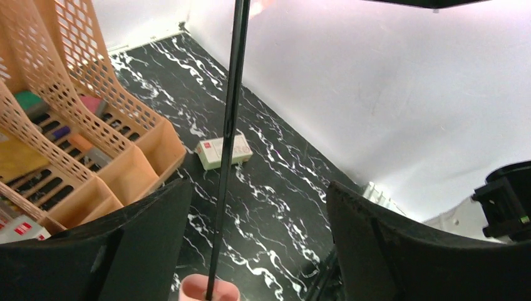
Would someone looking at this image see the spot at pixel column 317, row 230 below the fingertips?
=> yes
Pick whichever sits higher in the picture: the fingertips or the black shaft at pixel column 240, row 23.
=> the black shaft at pixel column 240, row 23
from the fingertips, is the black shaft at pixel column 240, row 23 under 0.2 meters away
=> yes
